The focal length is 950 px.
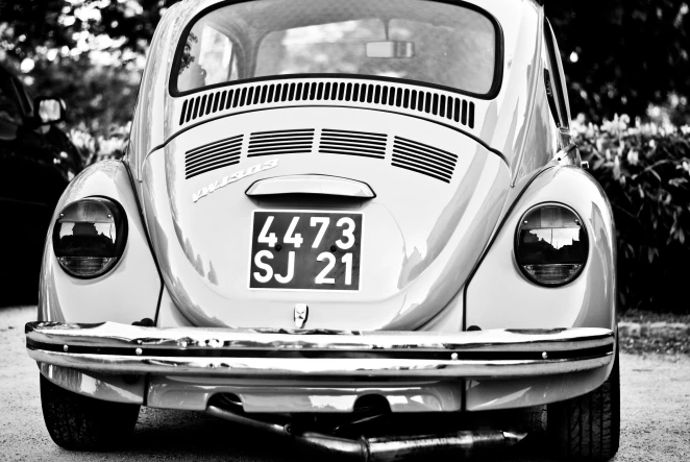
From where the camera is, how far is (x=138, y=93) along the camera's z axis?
3.81m

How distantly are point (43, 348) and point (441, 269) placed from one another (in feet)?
4.14

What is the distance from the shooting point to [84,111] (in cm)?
2819

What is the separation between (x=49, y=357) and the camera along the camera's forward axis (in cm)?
294

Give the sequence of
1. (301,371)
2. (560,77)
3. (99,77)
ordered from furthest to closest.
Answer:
(99,77)
(560,77)
(301,371)

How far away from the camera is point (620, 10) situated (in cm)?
1147

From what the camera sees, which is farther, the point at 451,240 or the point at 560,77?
the point at 560,77

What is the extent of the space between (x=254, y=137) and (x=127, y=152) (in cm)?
61

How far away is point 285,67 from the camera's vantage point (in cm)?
385

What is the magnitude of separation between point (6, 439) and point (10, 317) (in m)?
3.19

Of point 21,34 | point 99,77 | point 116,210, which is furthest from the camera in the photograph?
point 99,77

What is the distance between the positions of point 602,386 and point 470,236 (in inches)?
28.1

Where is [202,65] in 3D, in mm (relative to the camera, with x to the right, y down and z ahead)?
(-559, -651, 3725)

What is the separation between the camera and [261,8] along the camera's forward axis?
152 inches

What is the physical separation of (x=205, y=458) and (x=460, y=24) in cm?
190

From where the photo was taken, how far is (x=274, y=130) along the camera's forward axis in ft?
10.7

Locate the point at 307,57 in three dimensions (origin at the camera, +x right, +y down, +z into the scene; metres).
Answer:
(-0.15, -0.70, 3.86)

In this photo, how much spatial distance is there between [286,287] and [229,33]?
1.39 metres

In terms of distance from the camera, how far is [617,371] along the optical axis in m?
3.26

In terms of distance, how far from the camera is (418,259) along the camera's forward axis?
9.76ft

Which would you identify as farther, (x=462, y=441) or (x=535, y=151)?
(x=535, y=151)

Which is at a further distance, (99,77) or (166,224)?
(99,77)

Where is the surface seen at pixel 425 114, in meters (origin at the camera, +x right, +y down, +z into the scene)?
(0.28, -0.41, 3.32)
